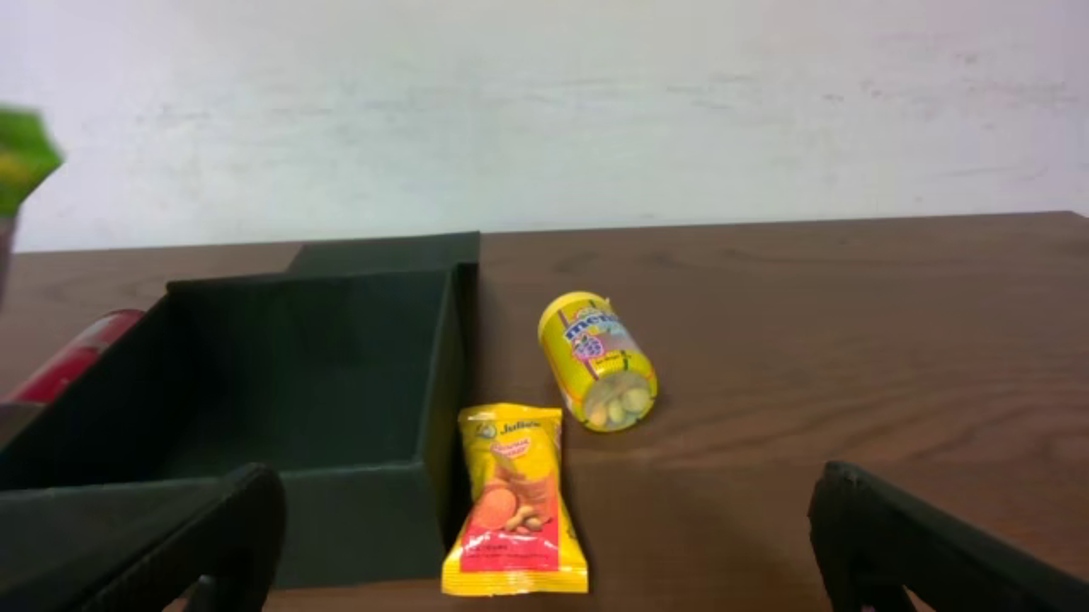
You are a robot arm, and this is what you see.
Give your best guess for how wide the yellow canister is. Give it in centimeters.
5.1 centimetres.
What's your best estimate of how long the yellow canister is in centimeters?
9.4 centimetres.
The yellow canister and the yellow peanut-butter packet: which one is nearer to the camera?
The yellow peanut-butter packet.
